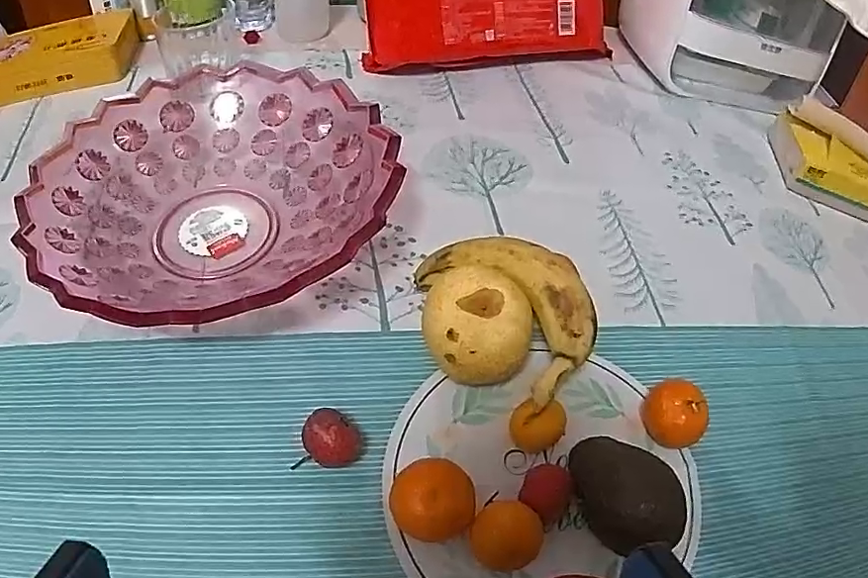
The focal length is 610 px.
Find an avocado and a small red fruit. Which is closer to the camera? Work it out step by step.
Avocado: at (626, 505), depth ≈ 29.6 cm
Small red fruit: at (332, 435), depth ≈ 33.0 cm
Compare the depths: 29.6 < 33.0
Closer to the camera: avocado
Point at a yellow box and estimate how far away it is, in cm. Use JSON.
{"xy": [59, 57], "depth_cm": 53.7}
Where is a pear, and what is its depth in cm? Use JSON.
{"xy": [475, 332], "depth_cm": 34.0}
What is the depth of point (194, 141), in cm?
47.1
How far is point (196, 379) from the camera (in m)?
0.383
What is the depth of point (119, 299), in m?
0.367
